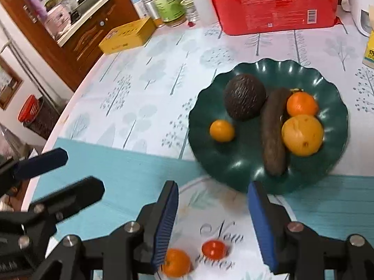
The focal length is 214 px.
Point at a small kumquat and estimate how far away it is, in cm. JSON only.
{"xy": [222, 131], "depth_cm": 30.0}
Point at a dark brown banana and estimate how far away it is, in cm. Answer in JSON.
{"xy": [273, 131], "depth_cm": 26.8}
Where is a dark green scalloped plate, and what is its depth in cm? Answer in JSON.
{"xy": [331, 162], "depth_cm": 23.3}
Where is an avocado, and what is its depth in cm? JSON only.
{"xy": [244, 96], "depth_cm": 29.0}
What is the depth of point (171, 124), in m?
0.37
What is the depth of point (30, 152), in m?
1.16
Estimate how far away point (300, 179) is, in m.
0.24
